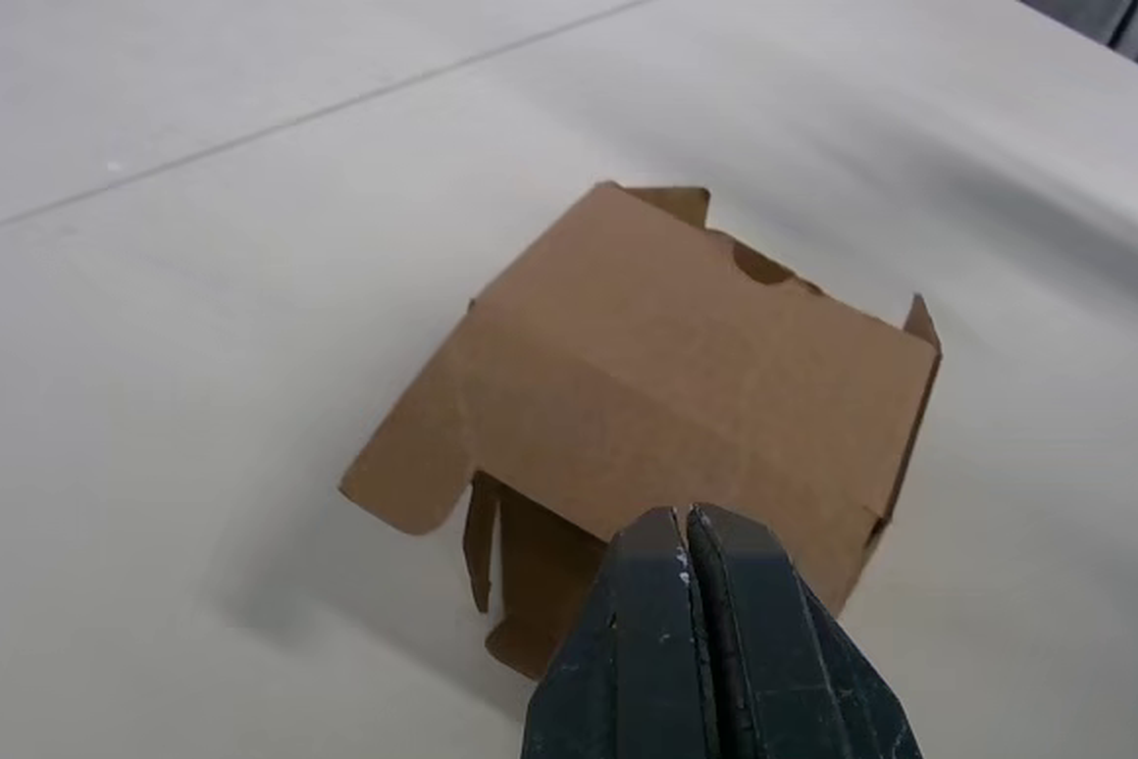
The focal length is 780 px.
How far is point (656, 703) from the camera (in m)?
0.061
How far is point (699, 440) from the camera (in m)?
0.157
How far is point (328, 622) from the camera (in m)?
0.193
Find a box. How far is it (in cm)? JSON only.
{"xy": [642, 363], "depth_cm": 16.4}
